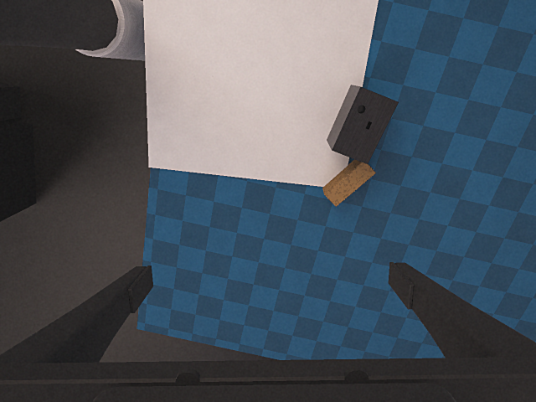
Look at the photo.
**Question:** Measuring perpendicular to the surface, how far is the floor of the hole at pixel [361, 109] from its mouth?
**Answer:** approx. 1.2 centimetres

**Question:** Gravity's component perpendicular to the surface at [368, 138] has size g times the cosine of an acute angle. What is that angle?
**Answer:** approx. 0°

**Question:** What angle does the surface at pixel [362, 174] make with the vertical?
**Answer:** approx. 90°

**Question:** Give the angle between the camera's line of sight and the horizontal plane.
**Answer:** approx. 69°

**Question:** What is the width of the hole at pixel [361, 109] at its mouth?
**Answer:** approx. 0.9 centimetres

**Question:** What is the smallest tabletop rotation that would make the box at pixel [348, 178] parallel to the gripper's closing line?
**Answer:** approx. 44°

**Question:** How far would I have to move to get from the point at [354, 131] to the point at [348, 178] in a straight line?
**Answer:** approx. 8.1 centimetres

